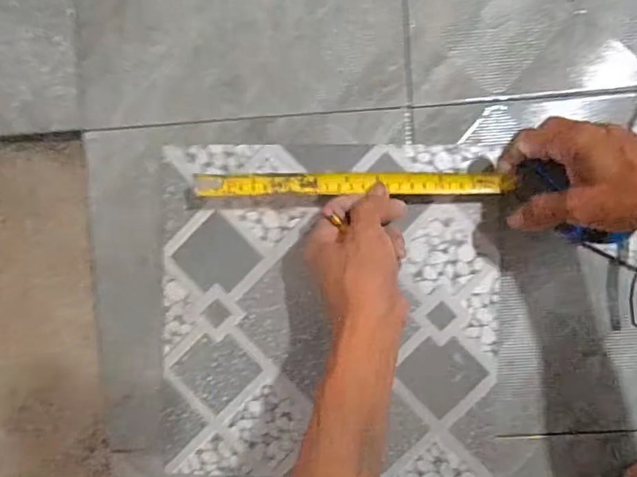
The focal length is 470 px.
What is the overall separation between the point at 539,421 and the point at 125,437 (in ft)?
1.274

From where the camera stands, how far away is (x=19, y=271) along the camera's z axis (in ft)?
1.622

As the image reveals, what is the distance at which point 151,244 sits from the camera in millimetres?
440

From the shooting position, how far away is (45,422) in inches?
19.30

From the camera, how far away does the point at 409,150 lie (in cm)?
42.2

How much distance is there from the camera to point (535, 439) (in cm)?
40.8

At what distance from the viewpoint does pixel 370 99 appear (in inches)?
17.21

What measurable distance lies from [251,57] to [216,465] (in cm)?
37.5

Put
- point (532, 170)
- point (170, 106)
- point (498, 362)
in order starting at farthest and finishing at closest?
point (170, 106)
point (498, 362)
point (532, 170)

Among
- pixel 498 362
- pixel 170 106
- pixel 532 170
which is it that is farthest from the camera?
pixel 170 106

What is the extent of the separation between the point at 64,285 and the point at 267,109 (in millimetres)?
270

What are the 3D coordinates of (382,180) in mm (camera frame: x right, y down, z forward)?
(53, -46, 389)

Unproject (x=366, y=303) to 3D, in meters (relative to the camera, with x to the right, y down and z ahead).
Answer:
(0.033, 0.045, 0.317)

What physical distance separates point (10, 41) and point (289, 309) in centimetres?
35.8

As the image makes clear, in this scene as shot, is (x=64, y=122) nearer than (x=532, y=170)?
No

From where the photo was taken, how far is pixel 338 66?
440 millimetres

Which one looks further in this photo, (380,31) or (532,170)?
(380,31)

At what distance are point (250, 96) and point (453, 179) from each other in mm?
199

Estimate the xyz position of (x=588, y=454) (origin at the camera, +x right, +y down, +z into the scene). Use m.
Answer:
(0.243, 0.194, 0.401)

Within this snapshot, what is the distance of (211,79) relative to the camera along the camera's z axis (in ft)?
1.480

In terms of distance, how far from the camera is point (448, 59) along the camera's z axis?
1.411 feet

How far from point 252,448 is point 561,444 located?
281 mm
